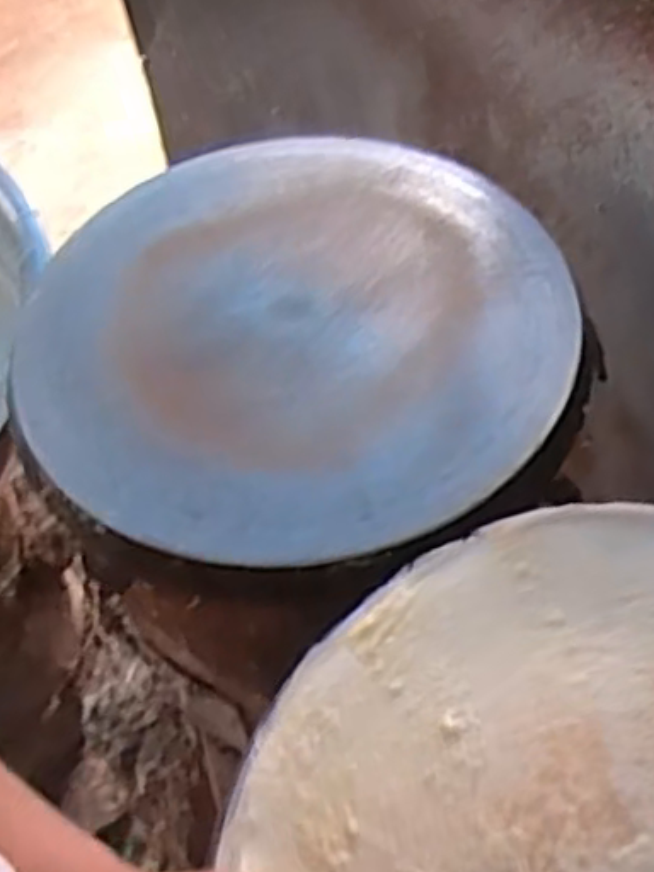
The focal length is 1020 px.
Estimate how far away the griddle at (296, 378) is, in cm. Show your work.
Opposite edges: (13, 353), (583, 353)
Real size ~ 39.1 cm
Size in pixels = 583 - 13 = 570 px
Distance = focal length * real size / size in pixels = 1020 * 39.1 / 570 = 70.0 cm
